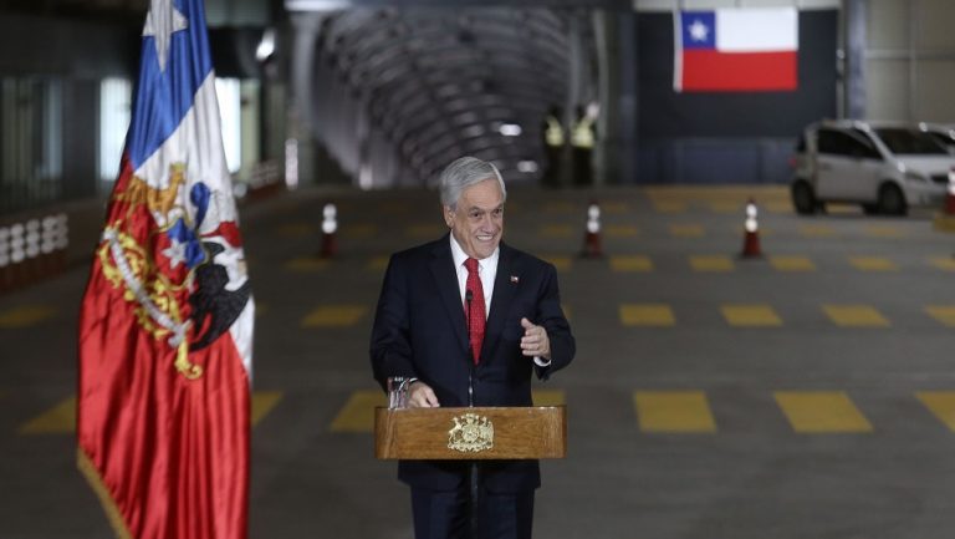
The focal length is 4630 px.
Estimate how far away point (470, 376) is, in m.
15.649
